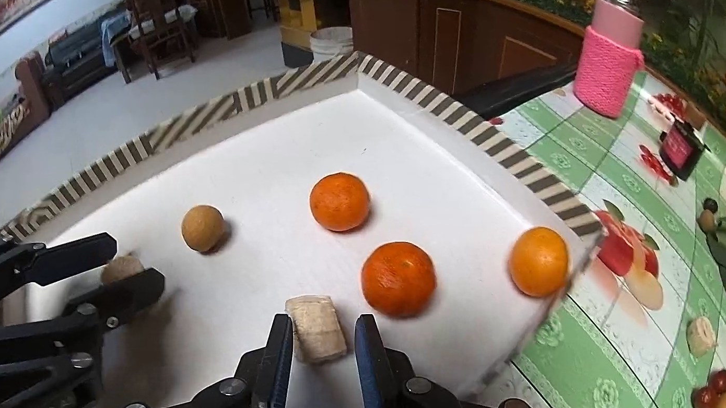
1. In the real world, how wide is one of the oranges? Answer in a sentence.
The physical width of one of the oranges comes out to 31 mm.
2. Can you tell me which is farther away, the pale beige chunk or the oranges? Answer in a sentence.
Comparing the oranges and the pale beige chunk, the more distant object is the oranges.
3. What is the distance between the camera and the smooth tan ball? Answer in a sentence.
From the lens, the smooth tan ball is about 157 mm away.
